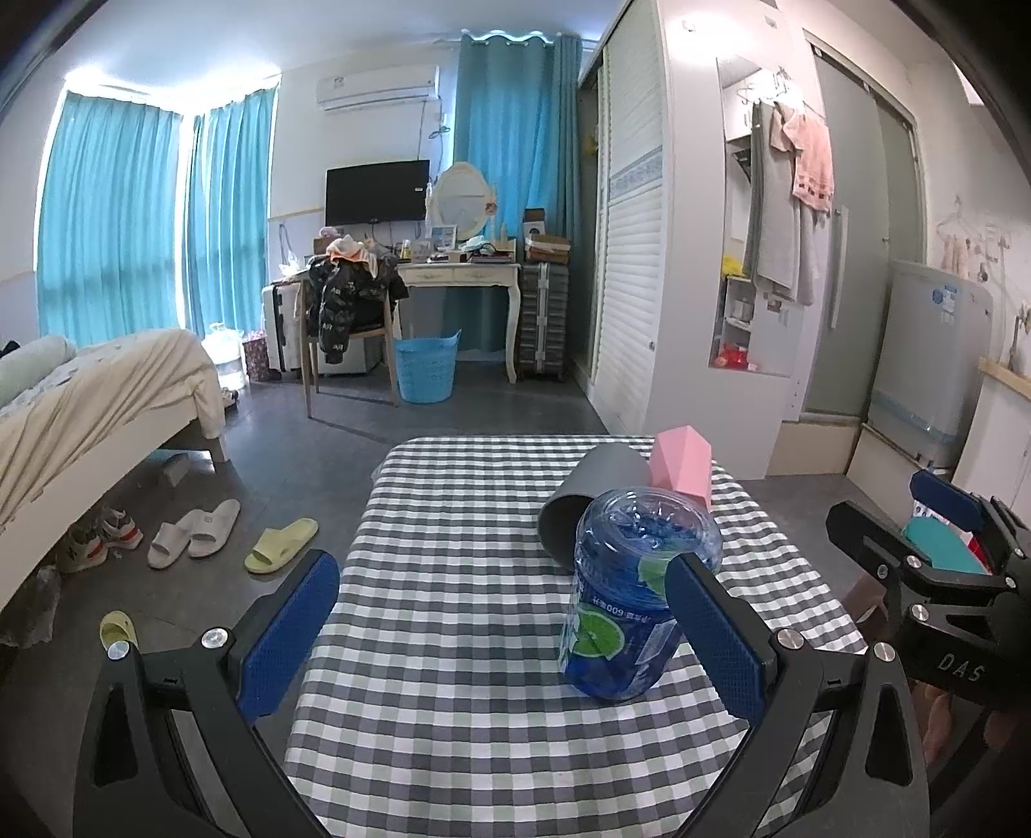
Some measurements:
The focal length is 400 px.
> How is the grey cup positioned relative to the camera? Give its x, y, z in centimeters, where the axes are x right, y down, z forward.
(8.0, 2.0, 29.4)
